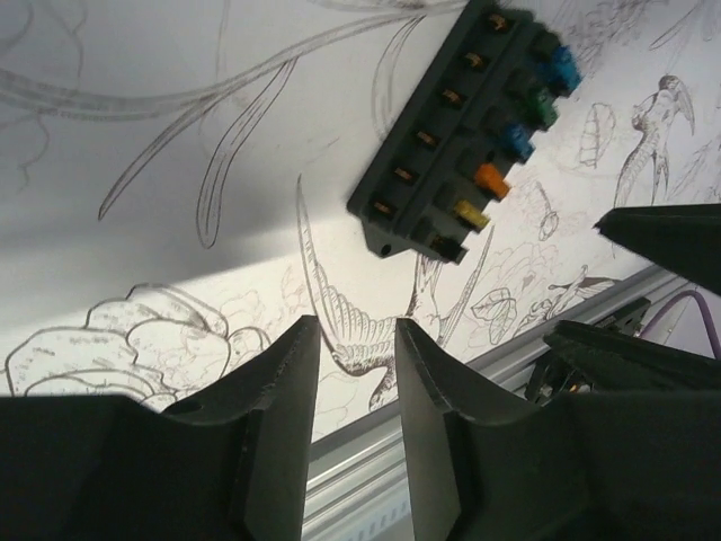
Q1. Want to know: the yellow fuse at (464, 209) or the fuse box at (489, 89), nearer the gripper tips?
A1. The yellow fuse

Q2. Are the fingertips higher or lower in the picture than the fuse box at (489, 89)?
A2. Lower

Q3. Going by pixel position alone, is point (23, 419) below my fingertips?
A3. Yes

